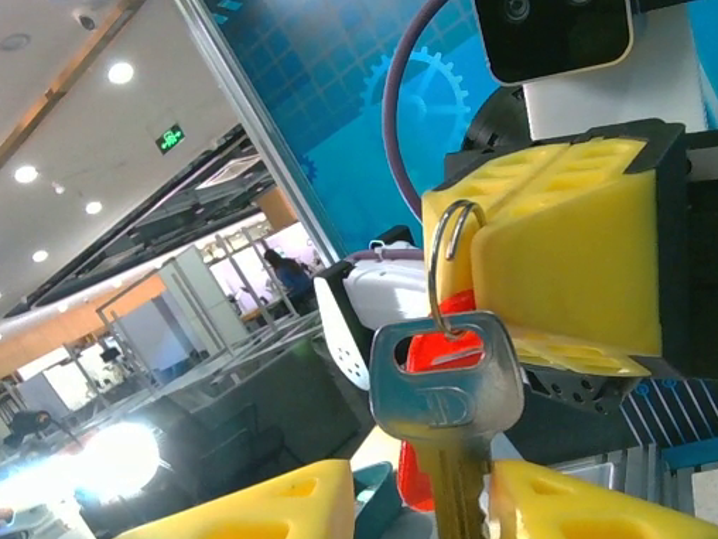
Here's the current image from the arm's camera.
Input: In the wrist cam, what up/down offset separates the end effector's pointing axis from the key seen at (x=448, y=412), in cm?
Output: Up: 1.4 centimeters.
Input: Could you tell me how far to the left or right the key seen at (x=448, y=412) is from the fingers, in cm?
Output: Right: 0.4 centimeters.
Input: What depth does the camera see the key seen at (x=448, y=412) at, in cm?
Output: 8.8 centimeters.
